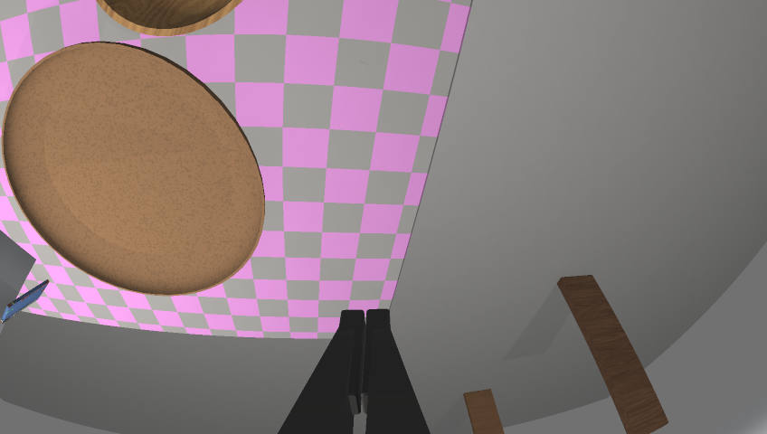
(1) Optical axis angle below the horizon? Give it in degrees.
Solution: 48
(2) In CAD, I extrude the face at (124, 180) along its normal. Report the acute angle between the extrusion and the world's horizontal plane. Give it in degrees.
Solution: 90
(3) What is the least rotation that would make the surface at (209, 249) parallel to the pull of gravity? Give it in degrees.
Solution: 63
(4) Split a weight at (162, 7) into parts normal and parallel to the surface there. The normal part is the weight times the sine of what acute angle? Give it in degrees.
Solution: 32
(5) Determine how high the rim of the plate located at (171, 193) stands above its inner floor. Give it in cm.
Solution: 3
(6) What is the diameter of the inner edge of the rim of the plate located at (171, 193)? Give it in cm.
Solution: 24
